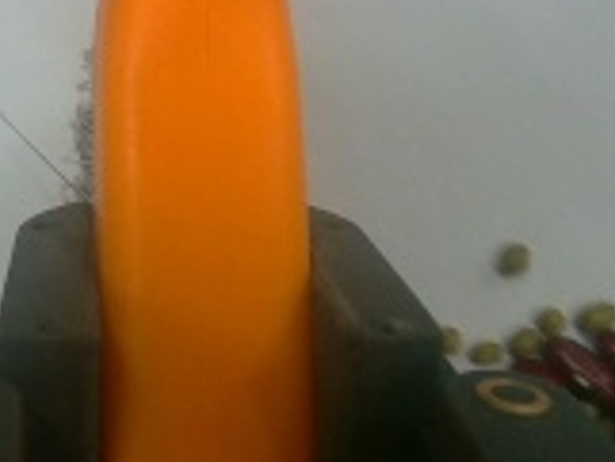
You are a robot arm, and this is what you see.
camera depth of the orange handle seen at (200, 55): 0.078 m.
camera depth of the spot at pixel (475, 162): 0.157 m.
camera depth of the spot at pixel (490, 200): 0.156 m.
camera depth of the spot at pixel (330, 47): 0.162 m.
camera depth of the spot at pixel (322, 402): 0.085 m.
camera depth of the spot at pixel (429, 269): 0.154 m.
